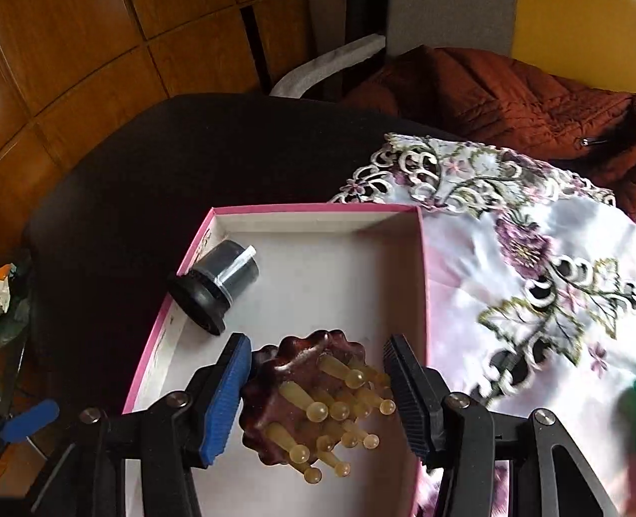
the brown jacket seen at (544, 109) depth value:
42 cm
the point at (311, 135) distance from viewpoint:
39 cm
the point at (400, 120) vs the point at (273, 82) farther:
the point at (273, 82)
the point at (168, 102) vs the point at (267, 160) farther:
the point at (168, 102)
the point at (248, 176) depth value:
35 cm
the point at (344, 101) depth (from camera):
65 cm
